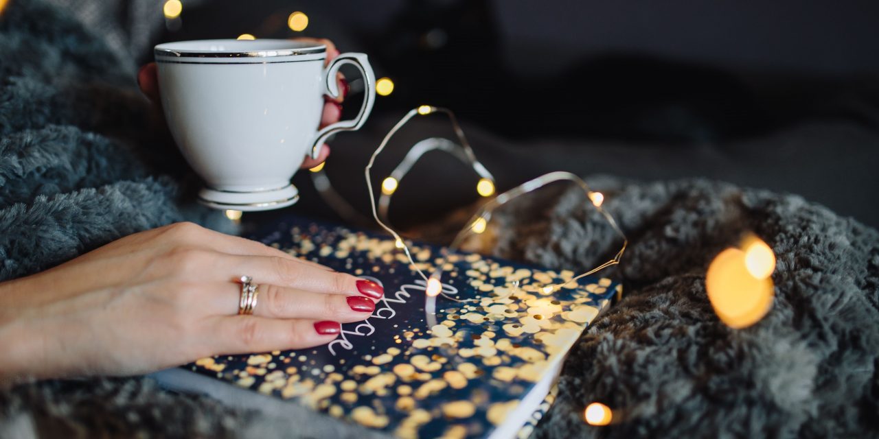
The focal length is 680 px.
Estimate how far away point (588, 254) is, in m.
0.396
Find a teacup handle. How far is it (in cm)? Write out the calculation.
Position in the image: (335, 95)
Edge pixels: (316, 159), (361, 53)
Apparent size = √((361 − 316)² + (159 − 53)²) = 115 px
Physical size ≈ 6.0 cm
Depth = focal length × physical size / apparent size = 680 × 6.0 / 115 = 35.5 cm
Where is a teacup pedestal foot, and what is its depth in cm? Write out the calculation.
Position in the image: (250, 198)
Edge pixels: (198, 199), (298, 197)
Apparent size = √((298 − 198)² + (199 − 197)²) = 100 px
Physical size ≈ 5.2 cm
Depth = focal length × physical size / apparent size = 680 × 5.2 / 100 = 35.4 cm
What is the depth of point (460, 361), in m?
0.280
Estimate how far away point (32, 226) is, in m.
0.306
